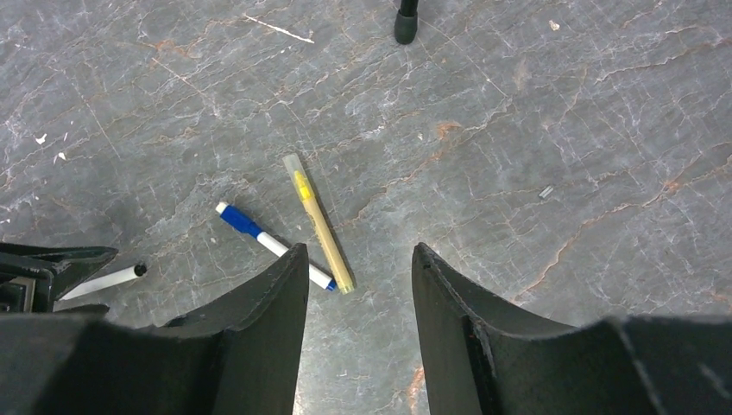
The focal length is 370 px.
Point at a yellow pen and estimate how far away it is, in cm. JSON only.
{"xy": [293, 164], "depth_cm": 30.1}
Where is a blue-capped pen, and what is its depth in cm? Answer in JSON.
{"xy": [235, 218], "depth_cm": 29.5}
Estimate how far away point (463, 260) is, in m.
0.293
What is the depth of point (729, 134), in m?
0.288
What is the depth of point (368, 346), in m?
0.293
